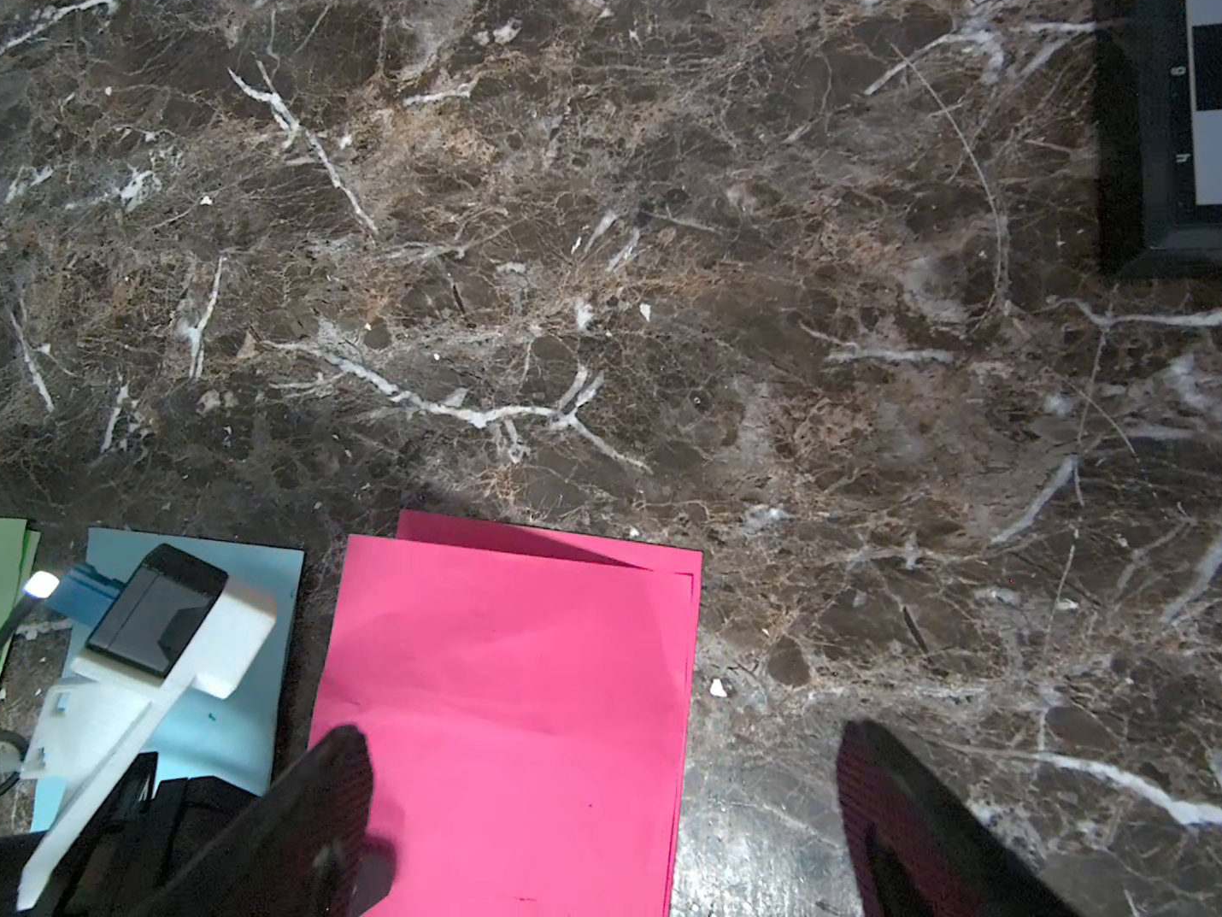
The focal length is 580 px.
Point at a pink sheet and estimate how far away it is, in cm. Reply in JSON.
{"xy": [505, 666], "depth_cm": 23.0}
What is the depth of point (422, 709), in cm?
22.9
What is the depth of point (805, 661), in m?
0.231
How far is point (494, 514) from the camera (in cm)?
27.5
